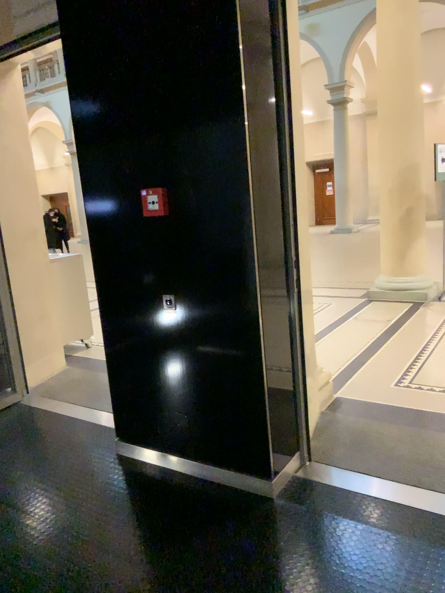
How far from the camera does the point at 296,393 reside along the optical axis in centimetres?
257

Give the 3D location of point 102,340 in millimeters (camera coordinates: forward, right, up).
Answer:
(2852, -692, -293)

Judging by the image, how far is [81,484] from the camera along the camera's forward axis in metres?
2.69

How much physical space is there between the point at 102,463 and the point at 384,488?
1581 millimetres

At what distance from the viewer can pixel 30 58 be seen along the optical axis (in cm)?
365

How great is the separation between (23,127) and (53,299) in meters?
1.51

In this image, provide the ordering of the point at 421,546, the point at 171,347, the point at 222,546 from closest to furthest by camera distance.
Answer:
the point at 421,546, the point at 222,546, the point at 171,347

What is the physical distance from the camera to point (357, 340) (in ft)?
15.3

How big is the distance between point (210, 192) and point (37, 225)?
2.57m

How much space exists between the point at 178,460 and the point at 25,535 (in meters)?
0.82

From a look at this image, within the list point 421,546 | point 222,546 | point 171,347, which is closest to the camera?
point 421,546

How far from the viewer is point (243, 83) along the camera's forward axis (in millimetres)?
2154

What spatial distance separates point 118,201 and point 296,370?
1.27 m

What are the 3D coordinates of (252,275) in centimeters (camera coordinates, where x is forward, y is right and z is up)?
(222, 14, 6)

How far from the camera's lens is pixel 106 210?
2.60 metres

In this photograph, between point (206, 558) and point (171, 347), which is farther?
point (171, 347)

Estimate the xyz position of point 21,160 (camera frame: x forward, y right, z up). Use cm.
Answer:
(411, -168, 109)

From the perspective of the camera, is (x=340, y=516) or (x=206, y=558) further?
(x=340, y=516)

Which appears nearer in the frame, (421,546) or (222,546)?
(421,546)

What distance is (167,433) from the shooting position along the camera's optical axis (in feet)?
8.91

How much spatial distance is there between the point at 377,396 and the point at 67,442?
6.92 ft

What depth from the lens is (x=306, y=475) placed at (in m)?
2.55

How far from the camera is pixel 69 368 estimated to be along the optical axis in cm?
453
